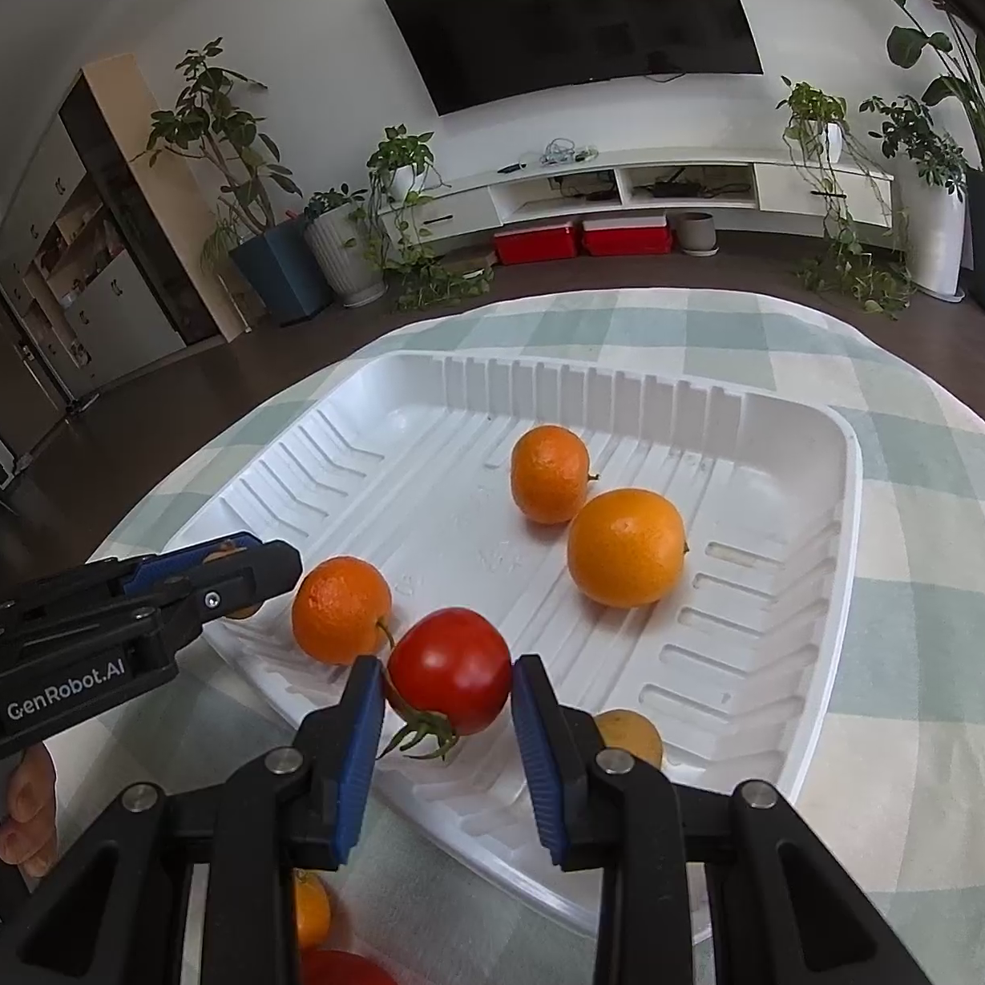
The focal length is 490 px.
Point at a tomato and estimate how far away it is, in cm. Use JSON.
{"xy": [449, 668], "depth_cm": 10.9}
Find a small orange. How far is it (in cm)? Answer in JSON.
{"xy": [310, 909], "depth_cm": 10.5}
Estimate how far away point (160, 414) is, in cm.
230.4
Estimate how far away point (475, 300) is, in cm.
167.5
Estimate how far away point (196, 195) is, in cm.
208.8
